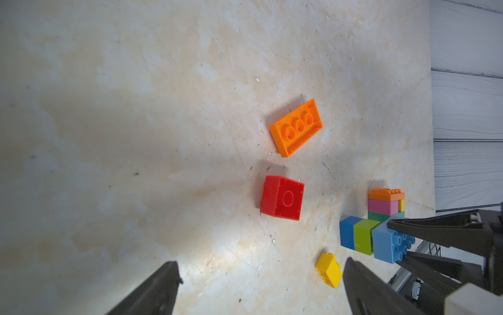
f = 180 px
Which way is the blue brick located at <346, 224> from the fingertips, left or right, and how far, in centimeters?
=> right by 11.5 centimeters
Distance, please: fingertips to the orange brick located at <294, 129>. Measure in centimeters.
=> 11.9 centimeters
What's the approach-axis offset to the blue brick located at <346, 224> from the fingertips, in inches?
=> 4.3 inches
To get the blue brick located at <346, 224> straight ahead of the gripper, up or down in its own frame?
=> down
